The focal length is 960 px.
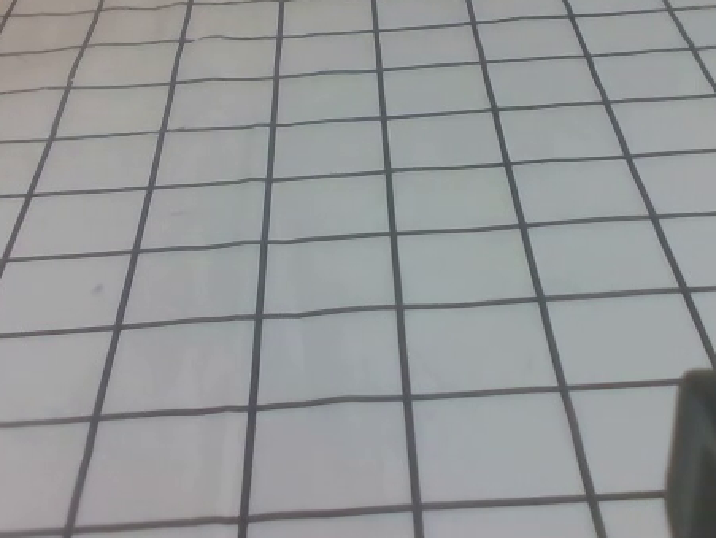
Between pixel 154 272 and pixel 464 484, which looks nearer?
pixel 464 484

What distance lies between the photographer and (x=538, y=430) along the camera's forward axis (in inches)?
10.96

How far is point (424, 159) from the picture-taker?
38.0 cm

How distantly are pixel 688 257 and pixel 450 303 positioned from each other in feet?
0.28

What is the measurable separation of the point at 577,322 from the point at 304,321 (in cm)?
8.9

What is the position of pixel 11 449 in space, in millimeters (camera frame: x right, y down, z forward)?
(-101, 53, 286)

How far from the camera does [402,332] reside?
1.018 ft

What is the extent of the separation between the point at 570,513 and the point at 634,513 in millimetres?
17

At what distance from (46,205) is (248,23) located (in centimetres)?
15.4

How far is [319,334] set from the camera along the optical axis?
312mm

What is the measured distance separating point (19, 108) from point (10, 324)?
0.14m

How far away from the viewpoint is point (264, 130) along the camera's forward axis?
1.317 feet

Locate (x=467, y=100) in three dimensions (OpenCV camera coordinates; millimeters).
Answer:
(47, -72, 409)

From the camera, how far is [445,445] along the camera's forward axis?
0.28 meters

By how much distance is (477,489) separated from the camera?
10.44 inches

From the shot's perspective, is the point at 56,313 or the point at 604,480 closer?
the point at 604,480

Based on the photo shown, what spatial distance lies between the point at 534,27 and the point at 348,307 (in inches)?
7.93

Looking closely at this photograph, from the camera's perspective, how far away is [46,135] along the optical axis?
16.09 inches

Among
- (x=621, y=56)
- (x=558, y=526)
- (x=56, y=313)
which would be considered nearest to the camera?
(x=558, y=526)

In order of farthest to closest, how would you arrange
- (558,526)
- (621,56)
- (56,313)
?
1. (621,56)
2. (56,313)
3. (558,526)

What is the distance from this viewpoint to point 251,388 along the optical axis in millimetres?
297

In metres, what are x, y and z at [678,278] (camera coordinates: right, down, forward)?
(0.108, 0.003, 0.322)

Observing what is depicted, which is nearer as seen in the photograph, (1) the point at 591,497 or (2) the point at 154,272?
(1) the point at 591,497
